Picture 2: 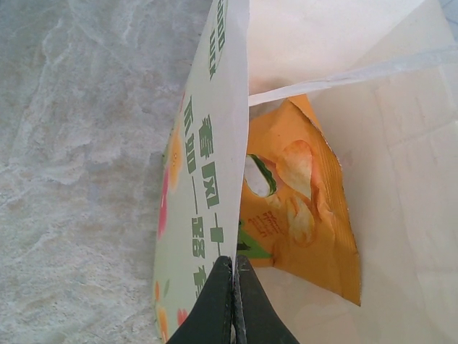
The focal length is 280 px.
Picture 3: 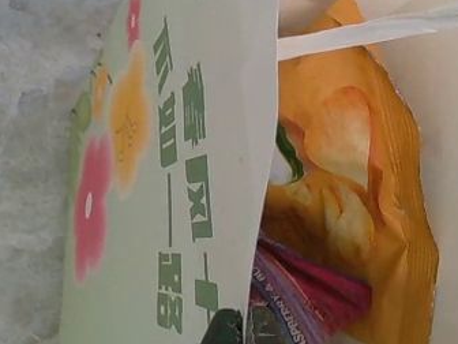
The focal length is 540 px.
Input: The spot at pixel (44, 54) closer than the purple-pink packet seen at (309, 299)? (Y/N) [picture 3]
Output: N.
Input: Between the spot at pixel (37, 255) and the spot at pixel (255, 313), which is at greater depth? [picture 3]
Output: spot at pixel (37, 255)
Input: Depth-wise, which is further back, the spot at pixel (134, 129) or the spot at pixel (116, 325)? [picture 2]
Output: spot at pixel (134, 129)
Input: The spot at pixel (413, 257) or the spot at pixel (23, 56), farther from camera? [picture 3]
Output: spot at pixel (23, 56)
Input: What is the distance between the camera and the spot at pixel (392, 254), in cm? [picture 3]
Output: 21.7
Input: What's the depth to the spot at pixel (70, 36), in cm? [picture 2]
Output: 36.0
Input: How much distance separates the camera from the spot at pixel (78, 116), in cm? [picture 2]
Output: 33.2
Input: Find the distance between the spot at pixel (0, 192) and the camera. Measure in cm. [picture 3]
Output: 31.1
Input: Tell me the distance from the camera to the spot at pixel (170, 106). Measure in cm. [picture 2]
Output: 37.8
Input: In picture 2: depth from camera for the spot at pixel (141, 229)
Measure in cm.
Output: 31.8
